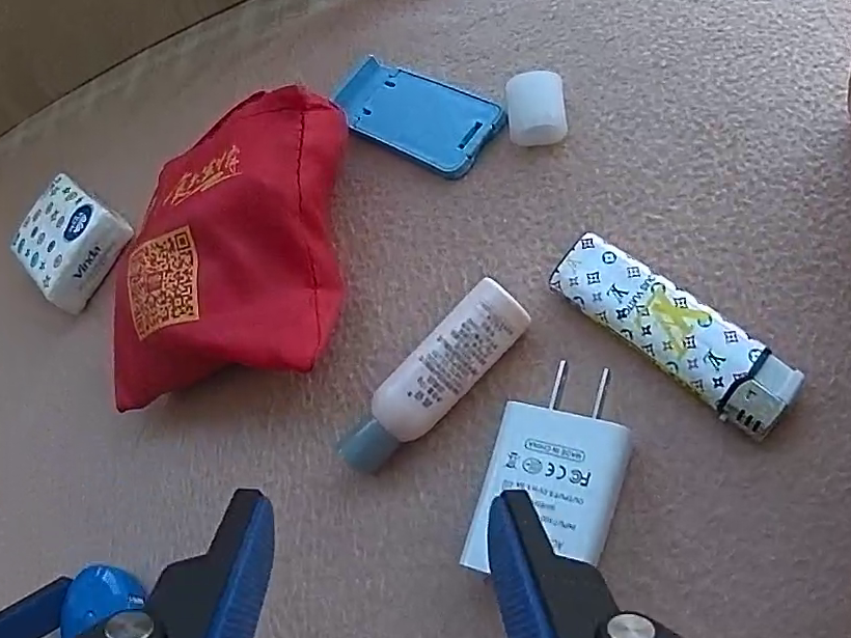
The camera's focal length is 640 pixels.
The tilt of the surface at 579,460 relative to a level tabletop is 2 deg.
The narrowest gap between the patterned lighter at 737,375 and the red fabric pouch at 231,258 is 74mm.
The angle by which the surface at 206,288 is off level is 21 deg.
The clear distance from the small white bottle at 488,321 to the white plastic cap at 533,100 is 62mm.
